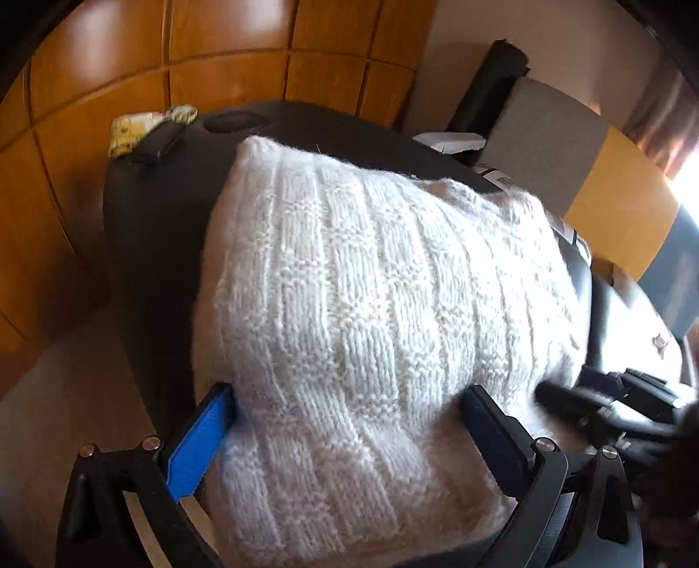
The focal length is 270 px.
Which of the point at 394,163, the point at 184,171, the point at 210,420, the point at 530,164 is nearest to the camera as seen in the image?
the point at 210,420

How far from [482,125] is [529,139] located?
180 millimetres

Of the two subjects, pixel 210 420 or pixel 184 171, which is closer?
pixel 210 420

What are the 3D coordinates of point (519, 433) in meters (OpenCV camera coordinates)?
(0.058, 0.044, 0.070)

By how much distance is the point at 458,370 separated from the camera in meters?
0.104

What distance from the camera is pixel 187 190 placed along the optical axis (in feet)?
0.836

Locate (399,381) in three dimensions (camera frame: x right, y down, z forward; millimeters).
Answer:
(19, 28, 96)

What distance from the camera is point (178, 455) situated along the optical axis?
60 millimetres

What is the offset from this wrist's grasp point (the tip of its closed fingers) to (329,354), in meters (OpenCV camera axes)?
(-0.007, -0.018, -0.039)

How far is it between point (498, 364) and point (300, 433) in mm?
91

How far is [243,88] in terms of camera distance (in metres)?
0.515

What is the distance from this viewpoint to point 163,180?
0.266 metres

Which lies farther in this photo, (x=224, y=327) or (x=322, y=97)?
(x=322, y=97)

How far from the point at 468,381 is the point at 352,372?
0.176ft

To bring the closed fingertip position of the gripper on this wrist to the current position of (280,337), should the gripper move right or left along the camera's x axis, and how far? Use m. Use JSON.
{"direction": "left", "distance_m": 0.024}

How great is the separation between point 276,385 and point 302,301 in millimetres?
32

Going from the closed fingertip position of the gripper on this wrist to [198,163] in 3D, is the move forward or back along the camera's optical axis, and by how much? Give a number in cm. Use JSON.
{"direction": "forward", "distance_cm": 16.8}

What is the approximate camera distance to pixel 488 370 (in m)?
0.107

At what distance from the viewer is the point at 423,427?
0.329 ft

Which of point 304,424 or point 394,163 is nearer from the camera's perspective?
point 304,424

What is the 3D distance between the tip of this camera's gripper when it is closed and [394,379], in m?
0.040

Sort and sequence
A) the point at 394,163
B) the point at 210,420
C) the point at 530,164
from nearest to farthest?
1. the point at 210,420
2. the point at 394,163
3. the point at 530,164

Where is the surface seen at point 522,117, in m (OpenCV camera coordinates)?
(0.570, -0.619, 0.579)

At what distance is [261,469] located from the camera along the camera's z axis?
3.46 inches

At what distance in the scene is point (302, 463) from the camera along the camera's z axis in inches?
3.44

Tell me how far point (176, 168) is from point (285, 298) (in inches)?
13.84

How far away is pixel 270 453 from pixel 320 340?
5.1 centimetres
